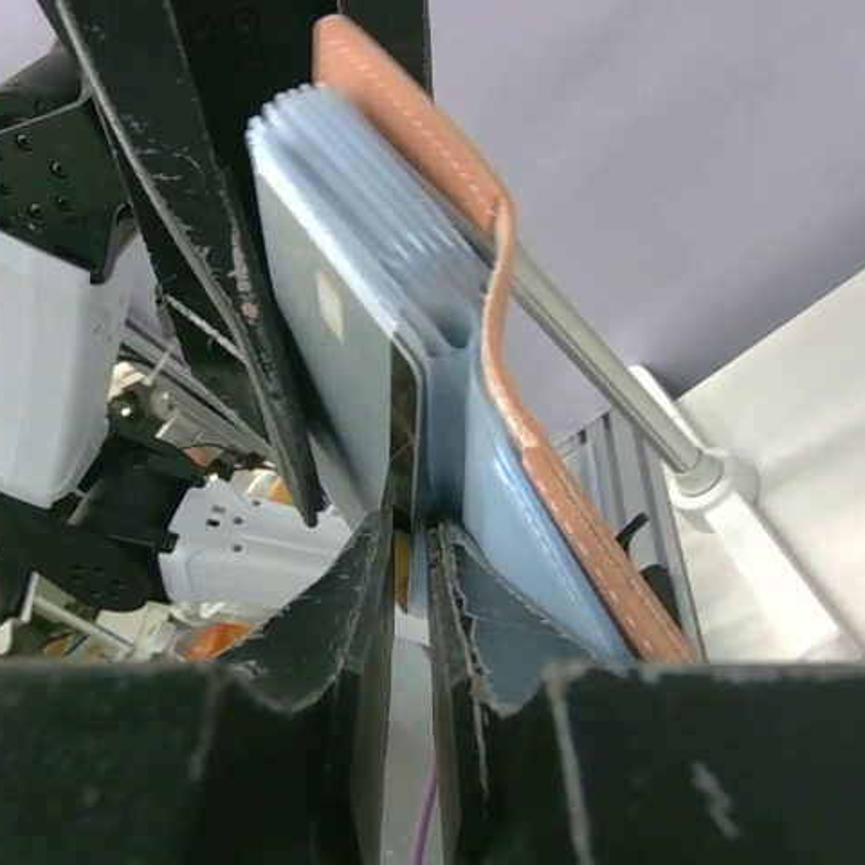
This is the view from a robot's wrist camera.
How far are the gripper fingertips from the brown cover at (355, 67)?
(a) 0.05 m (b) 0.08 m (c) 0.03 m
(b)
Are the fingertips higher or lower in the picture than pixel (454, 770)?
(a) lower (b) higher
(b)
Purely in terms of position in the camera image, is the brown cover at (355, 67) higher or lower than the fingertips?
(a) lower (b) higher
(b)
